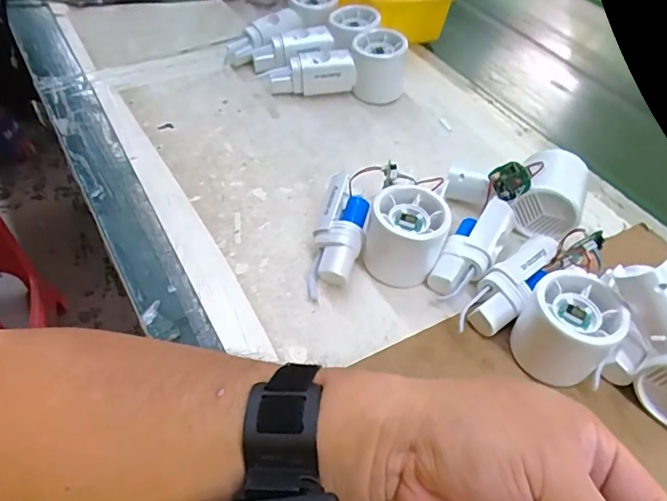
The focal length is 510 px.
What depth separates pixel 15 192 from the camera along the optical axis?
4.614 feet

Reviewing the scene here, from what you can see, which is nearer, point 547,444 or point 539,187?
point 547,444

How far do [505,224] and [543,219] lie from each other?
0.158 ft

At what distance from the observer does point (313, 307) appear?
14.72 inches

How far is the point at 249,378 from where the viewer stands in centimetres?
25.9

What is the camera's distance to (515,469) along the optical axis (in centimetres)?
20.1

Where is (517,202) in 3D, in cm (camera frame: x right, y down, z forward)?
(15.0, -3.9, 41.8)

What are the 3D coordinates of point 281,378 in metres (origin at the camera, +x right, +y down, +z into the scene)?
(-0.027, 0.065, 0.260)

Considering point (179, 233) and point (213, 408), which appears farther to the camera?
point (179, 233)

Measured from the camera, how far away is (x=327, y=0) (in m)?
0.595

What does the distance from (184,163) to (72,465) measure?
0.292 metres

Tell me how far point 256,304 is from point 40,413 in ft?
0.519

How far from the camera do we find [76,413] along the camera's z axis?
0.790 ft

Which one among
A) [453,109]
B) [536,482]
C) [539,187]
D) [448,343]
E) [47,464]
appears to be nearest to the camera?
[536,482]

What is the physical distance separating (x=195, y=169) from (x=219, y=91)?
0.437ft

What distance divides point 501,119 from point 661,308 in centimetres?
30.1

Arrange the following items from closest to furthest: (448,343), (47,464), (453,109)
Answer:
(47,464) < (448,343) < (453,109)

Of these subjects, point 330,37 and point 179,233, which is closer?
point 179,233

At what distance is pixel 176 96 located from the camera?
1.799 ft

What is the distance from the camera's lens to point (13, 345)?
0.900ft

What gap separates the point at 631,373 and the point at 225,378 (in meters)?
0.262

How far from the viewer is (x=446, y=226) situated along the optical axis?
365 millimetres

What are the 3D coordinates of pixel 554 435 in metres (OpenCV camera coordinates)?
(0.089, 0.075, 0.206)
